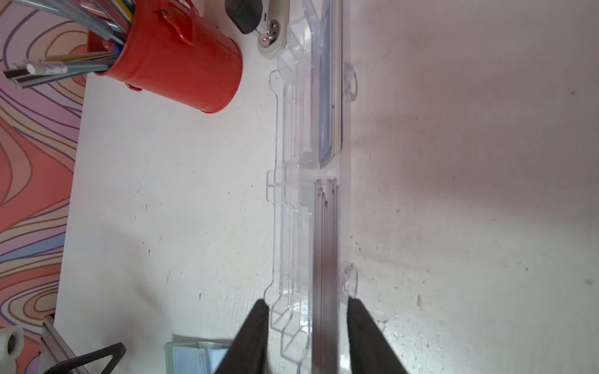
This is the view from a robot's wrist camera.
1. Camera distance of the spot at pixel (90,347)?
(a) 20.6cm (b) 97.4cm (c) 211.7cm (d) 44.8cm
(d) 44.8cm
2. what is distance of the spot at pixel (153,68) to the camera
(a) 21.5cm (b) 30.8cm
(a) 21.5cm
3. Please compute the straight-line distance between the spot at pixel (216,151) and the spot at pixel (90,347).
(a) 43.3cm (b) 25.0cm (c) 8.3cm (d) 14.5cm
(a) 43.3cm
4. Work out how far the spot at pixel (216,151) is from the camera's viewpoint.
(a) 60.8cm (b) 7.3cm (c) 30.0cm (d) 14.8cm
(c) 30.0cm
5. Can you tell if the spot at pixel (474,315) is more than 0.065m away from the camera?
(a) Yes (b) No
(a) Yes
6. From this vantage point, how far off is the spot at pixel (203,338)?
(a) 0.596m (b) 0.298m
(b) 0.298m
